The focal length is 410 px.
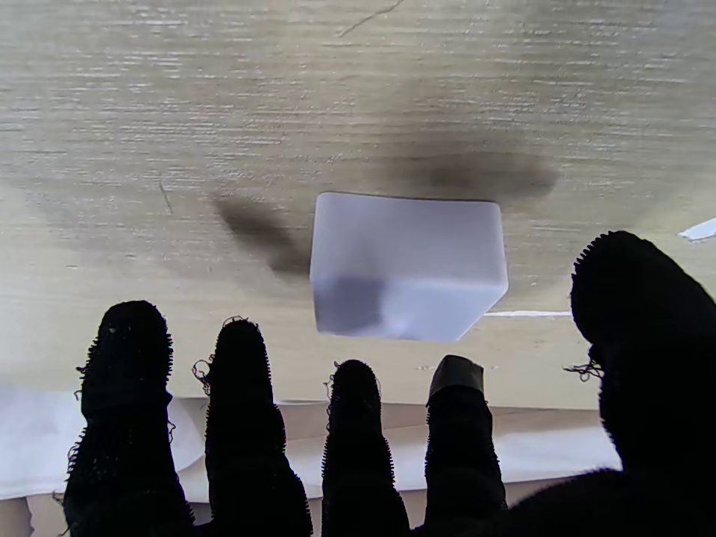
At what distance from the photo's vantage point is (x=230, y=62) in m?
0.086

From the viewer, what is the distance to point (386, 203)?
127mm

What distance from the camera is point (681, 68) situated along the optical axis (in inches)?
3.32

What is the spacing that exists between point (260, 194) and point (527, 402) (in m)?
0.479

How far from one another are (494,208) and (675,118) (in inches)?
1.90

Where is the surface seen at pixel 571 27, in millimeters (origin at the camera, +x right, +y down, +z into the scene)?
(40, -46, 77)

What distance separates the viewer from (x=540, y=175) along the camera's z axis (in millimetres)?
117

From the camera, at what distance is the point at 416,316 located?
0.446ft

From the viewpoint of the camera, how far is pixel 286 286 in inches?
7.72

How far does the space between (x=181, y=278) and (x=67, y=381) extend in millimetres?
392

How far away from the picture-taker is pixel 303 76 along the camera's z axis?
0.291 ft

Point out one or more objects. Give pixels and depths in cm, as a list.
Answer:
- white block (409, 264): 11.8 cm

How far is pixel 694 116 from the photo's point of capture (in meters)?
0.096

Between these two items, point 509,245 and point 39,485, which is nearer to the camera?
point 509,245

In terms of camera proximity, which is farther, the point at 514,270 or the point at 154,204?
the point at 514,270

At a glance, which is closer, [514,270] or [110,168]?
[110,168]

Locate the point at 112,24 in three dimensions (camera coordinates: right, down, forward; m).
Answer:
(-0.048, -0.048, 0.079)

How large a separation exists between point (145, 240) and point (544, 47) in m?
0.148
